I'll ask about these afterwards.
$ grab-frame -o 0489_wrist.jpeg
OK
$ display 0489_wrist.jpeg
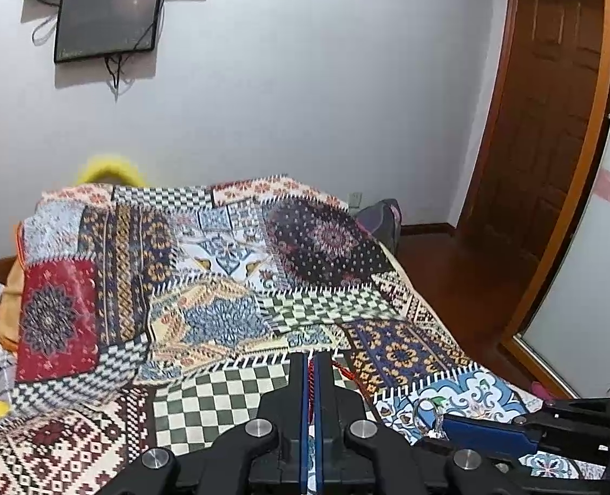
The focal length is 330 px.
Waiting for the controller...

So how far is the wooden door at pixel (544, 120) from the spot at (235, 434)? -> That's roughly 201.0cm.
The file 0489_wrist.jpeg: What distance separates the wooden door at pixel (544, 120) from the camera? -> Close to 137.6cm.
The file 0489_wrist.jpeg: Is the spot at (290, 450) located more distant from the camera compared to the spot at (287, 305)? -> nope
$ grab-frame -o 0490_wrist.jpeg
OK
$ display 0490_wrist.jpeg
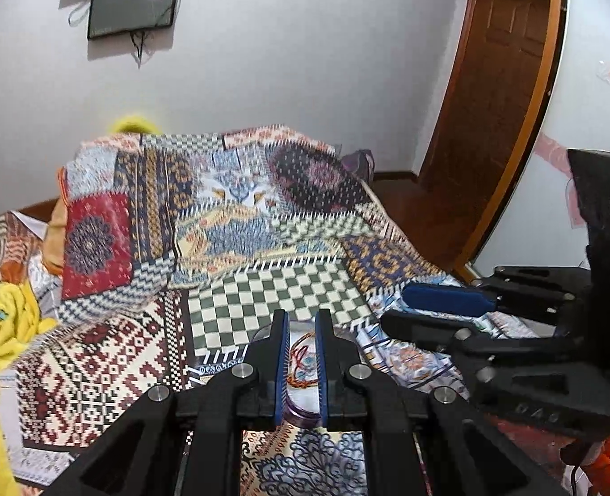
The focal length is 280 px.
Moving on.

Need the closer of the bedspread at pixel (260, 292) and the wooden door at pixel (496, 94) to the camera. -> Should be the bedspread.
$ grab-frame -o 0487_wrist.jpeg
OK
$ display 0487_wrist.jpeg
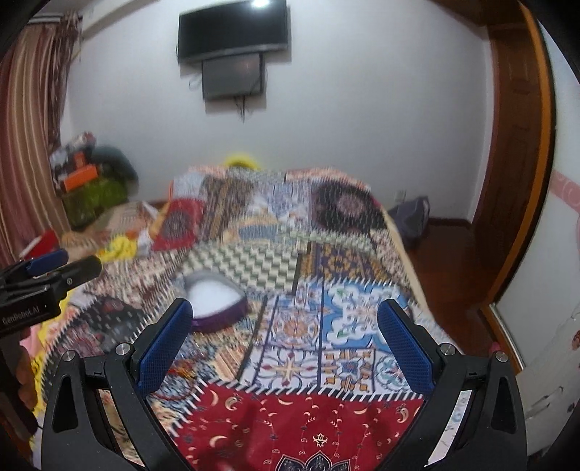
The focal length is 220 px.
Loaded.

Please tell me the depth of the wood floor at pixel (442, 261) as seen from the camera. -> Close to 129.1cm.
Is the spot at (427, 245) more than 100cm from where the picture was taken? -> yep
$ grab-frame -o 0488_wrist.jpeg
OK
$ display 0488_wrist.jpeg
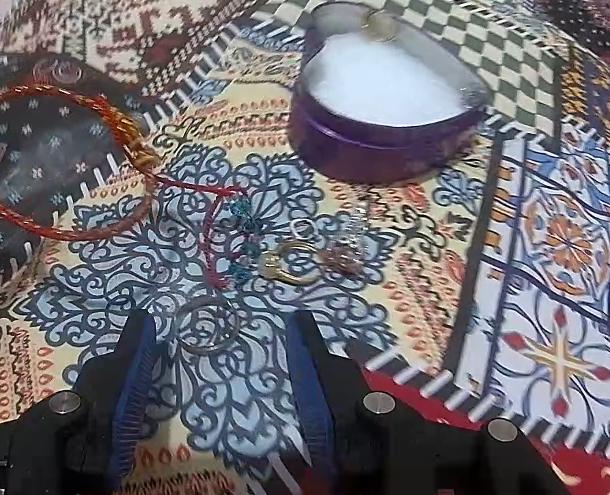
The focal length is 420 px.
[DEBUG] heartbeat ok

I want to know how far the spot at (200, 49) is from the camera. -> The spot at (200, 49) sits about 23.0cm away.
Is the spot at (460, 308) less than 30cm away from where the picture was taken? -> yep
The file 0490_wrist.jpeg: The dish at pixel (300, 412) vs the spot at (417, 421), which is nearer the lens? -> Looks like the spot at (417, 421).
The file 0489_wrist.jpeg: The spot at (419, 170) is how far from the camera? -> I'd say 186.1cm.
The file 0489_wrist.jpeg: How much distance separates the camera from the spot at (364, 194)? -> The spot at (364, 194) sits about 178.5cm away.
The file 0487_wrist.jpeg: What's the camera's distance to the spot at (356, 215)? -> That's 68.5cm.
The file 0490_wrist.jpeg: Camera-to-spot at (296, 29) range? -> 106.9cm.
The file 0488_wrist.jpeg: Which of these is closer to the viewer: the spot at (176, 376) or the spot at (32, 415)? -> The spot at (32, 415).
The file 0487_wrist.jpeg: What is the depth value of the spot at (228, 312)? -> The depth is 27.3cm.
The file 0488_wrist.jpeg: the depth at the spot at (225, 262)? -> Looks like 15.1cm.
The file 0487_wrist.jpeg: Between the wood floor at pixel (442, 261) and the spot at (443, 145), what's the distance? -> 89.1cm
